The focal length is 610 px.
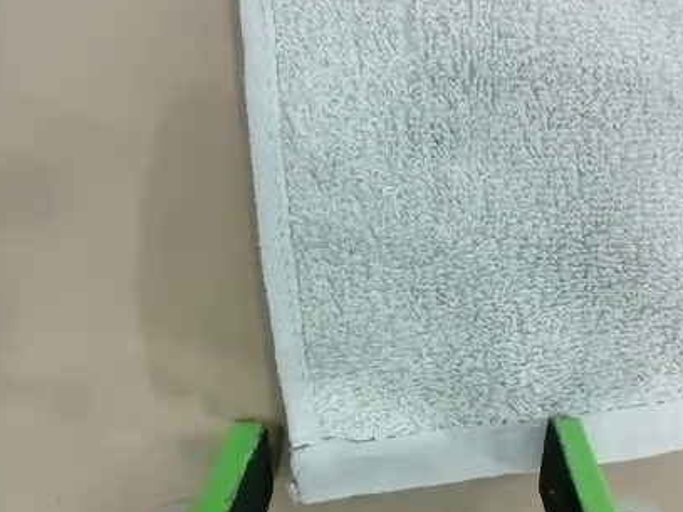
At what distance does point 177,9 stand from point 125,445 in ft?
0.349

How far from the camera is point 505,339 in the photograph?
13.8 centimetres

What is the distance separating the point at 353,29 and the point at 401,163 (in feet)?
0.096

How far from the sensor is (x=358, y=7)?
11.3cm

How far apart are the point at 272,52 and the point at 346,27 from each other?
0.050 ft

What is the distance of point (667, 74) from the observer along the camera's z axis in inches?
4.62

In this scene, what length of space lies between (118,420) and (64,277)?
0.129ft

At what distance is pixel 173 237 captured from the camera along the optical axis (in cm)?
12.8

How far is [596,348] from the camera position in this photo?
14.0 centimetres

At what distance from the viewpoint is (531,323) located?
13.7 cm

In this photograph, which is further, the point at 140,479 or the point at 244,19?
the point at 140,479

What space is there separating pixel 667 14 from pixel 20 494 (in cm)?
21.0

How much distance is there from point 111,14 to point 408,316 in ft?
0.301

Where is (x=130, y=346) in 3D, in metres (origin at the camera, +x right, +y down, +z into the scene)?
(-0.050, 0.021, 0.137)

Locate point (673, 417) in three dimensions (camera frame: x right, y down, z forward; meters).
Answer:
(0.092, 0.044, 0.148)

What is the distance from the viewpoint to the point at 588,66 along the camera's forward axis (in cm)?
11.7

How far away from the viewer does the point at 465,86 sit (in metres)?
0.119

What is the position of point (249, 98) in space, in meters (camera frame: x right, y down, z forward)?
(-0.019, -0.032, 0.119)

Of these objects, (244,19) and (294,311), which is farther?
(294,311)

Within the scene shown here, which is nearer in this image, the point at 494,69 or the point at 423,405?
the point at 494,69

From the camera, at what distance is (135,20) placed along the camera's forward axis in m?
0.113
